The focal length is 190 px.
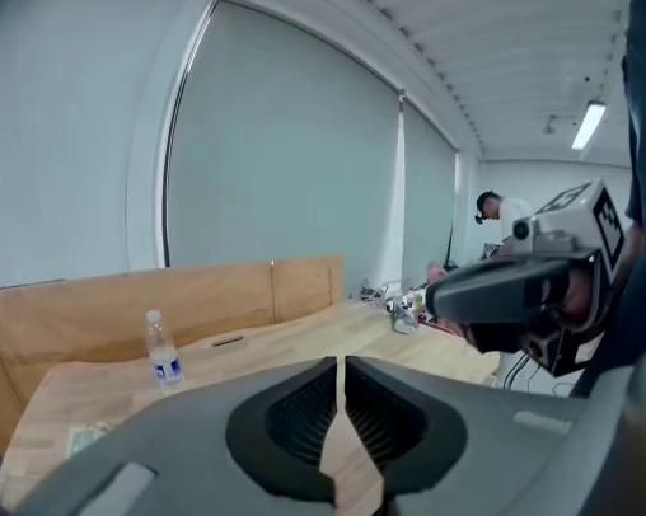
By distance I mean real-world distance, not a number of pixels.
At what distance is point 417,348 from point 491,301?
63.0cm

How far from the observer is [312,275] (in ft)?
3.184

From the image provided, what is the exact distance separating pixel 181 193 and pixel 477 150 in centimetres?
460.5

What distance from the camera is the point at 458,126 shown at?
2.208m

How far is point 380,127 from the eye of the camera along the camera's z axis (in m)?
1.509

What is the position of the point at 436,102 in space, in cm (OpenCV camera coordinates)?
(135.9, -198.4, 177.4)

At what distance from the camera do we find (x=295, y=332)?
2.440 ft

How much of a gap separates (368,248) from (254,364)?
1.301 m

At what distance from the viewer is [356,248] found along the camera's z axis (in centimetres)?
153.1

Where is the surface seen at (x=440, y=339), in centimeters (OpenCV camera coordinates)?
(45.6, 32.4, 63.1)

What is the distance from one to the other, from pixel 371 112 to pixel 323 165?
79.7cm

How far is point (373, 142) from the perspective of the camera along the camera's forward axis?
147.7 centimetres

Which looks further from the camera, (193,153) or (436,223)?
(436,223)

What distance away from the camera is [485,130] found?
224.2 cm

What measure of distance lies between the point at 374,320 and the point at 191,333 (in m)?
0.761

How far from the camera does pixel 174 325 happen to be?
23.46 inches

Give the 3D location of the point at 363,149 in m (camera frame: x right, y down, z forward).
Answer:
(0.307, -0.886, 1.418)

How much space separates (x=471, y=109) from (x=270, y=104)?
2.922m

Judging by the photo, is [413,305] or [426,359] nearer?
[426,359]

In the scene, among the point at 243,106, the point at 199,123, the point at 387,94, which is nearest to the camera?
the point at 199,123

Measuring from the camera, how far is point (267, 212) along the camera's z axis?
104.1cm

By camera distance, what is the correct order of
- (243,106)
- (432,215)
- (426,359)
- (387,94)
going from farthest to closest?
(432,215) → (387,94) → (243,106) → (426,359)
